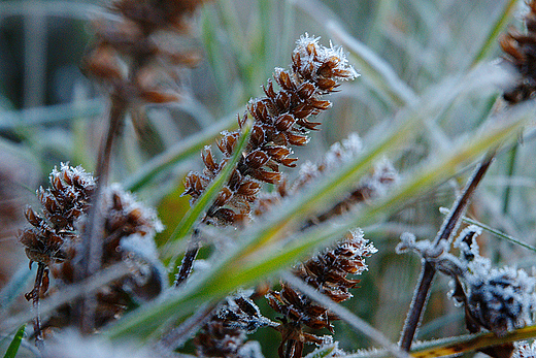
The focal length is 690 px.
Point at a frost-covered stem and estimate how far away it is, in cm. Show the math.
Position in the image: (96, 214)
Opposite edges: (81, 329), (116, 96)
Apparent size = √((116 - 81)² + (329 - 96)²) = 236 px
Actual size ≈ 3.9 cm
Distance from the camera = focal length · actual size / apparent size = 690 · 3.9 / 236 = 11.4 cm
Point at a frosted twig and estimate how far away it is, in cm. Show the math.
Position in the image: (437, 241)
Opposite edges: (400, 345), (493, 149)
Apparent size = √((493 - 400)² + (345 - 149)²) = 217 px
Actual size ≈ 4.3 cm
Distance from the camera = focal length · actual size / apparent size = 690 · 4.3 / 217 = 13.7 cm
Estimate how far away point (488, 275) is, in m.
0.129
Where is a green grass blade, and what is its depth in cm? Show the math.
Position in the image: (279, 224)
Opposite edges: (109, 335), (533, 106)
Apparent size = √((533 - 109)² + (335 - 106)²) = 482 px
Actual size ≈ 7.6 cm
Distance from the camera = focal length · actual size / apparent size = 690 · 7.6 / 482 = 10.9 cm
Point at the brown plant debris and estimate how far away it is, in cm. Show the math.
Position in the image: (273, 129)
Opposite edges: (205, 220), (335, 49)
Apparent size = √((335 - 205)² + (220 - 49)²) = 215 px
Actual size ≈ 4.0 cm
Distance from the camera = focal length · actual size / apparent size = 690 · 4.0 / 215 = 12.8 cm
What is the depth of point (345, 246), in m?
0.131
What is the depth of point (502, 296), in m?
0.127
